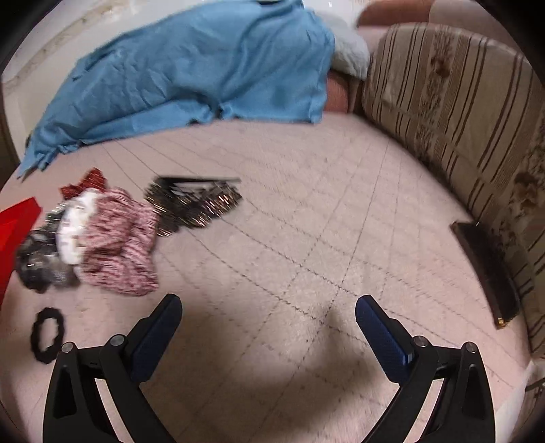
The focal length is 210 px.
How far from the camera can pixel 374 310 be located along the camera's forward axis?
87mm

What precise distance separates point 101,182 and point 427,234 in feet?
1.36

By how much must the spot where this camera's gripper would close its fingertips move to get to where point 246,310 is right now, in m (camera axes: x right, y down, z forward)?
(-0.017, 0.017, 0.013)

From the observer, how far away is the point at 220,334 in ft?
0.42

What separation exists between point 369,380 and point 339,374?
0.077ft

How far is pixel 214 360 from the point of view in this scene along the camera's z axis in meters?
0.12

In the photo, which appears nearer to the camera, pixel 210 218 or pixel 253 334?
pixel 253 334

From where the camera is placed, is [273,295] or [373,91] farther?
[373,91]

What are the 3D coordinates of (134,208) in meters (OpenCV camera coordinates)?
(-0.112, -0.023, 0.149)

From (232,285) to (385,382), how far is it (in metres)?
0.14

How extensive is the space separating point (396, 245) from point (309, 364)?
0.14 m

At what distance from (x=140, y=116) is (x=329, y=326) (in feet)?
1.80

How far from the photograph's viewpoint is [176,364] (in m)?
0.11

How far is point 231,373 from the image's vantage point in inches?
4.37

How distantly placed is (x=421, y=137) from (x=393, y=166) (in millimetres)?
133

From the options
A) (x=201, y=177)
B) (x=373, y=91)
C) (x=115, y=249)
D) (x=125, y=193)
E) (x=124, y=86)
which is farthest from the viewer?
(x=373, y=91)

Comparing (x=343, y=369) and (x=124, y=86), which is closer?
(x=343, y=369)

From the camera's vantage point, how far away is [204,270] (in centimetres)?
16.4

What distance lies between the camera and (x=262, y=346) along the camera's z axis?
4.91 inches

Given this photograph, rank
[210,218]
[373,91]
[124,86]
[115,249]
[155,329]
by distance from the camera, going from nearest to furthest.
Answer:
[155,329]
[115,249]
[210,218]
[124,86]
[373,91]

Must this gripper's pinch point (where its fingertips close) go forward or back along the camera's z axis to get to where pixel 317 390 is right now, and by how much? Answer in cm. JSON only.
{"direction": "back", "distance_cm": 2.6}

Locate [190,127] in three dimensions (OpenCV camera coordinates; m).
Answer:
(-0.161, -0.221, 0.367)

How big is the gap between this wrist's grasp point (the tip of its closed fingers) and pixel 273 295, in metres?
0.02

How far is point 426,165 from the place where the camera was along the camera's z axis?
32.9 cm

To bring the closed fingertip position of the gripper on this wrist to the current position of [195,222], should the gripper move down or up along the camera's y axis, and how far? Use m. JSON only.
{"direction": "up", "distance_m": 0.048}

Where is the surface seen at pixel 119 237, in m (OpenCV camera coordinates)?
(-0.109, 0.001, 0.125)

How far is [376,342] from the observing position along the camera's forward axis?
3.10 inches
